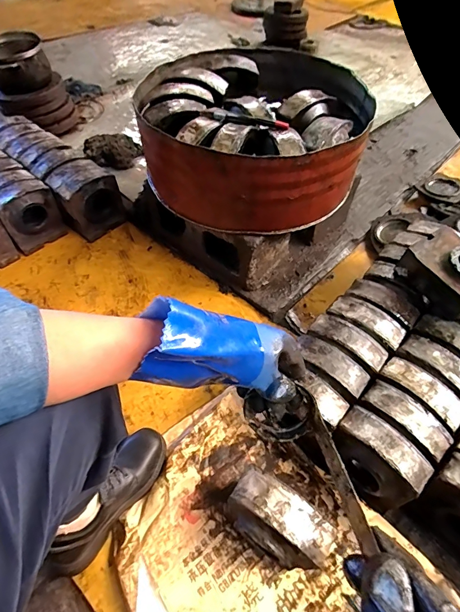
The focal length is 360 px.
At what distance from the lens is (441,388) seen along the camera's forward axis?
2.193ft

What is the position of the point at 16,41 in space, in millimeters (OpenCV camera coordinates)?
(-877, -1087, 1490)

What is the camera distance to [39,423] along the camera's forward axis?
13.08 inches

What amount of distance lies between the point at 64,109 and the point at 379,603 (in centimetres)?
172.1

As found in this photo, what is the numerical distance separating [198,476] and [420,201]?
1.110 m

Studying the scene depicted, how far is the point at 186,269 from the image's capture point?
1047 mm

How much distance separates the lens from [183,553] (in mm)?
631

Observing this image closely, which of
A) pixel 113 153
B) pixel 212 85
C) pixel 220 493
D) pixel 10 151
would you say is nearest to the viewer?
pixel 220 493

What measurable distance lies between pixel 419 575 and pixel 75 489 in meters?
0.325

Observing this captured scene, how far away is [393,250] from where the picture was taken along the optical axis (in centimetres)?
87.3

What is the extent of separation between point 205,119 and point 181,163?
0.111 m

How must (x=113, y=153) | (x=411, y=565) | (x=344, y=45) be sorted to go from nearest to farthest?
(x=411, y=565)
(x=113, y=153)
(x=344, y=45)

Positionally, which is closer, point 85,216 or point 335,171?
point 335,171

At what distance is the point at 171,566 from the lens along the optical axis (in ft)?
2.011

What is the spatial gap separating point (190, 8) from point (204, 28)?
37.1 cm

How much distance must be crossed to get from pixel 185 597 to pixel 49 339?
1.779ft

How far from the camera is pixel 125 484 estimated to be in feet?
2.146

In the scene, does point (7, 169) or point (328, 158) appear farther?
point (7, 169)

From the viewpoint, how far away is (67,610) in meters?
0.598

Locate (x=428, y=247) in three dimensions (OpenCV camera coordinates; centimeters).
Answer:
(41.7, -12.4, 76.5)

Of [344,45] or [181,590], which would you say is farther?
[344,45]

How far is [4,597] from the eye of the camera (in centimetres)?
34.1

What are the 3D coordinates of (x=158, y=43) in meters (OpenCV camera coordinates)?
(-0.384, -1.408, 1.947)
